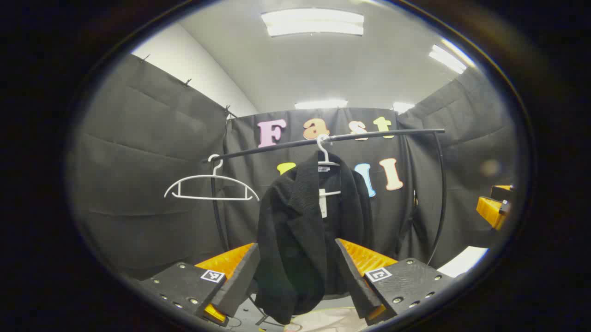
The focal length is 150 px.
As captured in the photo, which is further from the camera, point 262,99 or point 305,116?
point 262,99

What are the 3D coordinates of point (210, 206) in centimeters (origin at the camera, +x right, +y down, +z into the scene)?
(-69.3, 35.4, 102.9)

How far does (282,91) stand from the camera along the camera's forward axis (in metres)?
2.270

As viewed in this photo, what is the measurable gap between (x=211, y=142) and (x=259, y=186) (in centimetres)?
62.2

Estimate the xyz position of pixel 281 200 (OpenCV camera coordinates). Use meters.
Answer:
(-0.031, 0.084, 0.337)

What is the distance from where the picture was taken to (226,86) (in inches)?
63.65

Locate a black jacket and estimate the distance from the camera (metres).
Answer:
(296, 231), 0.312 metres

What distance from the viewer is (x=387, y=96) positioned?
2.014 meters

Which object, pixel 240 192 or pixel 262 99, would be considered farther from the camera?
pixel 262 99

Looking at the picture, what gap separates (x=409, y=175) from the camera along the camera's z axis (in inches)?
36.76

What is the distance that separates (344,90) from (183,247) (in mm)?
3086

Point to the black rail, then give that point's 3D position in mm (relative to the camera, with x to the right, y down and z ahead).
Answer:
(382,133), at (293, -132, 422)

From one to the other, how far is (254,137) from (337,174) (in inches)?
42.47

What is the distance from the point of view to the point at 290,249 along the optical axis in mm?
312

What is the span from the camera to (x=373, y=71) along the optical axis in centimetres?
154.4

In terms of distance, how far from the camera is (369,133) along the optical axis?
1.392 ft

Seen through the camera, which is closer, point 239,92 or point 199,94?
point 199,94

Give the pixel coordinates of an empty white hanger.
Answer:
(211,187)

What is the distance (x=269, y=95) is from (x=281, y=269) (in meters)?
2.779

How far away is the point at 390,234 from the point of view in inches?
34.29
